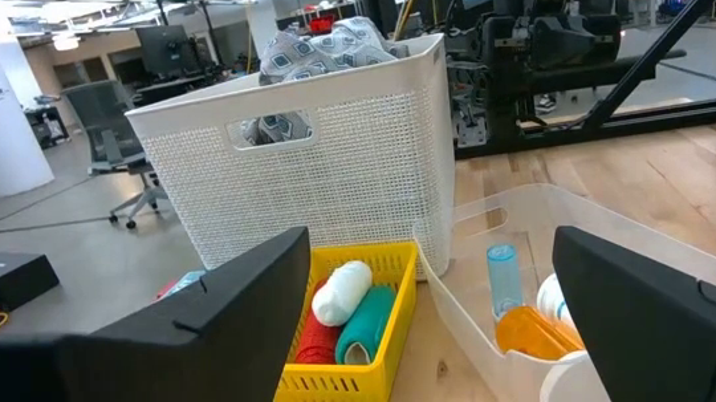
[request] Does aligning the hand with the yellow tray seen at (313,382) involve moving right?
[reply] no
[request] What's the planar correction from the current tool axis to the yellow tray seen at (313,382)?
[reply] 0.064 metres to the left, then 0.172 metres down
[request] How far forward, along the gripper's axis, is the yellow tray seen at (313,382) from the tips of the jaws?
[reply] 0.117 metres
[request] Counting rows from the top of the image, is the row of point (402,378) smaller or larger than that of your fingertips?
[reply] larger
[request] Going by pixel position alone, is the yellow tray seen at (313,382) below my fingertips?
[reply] yes
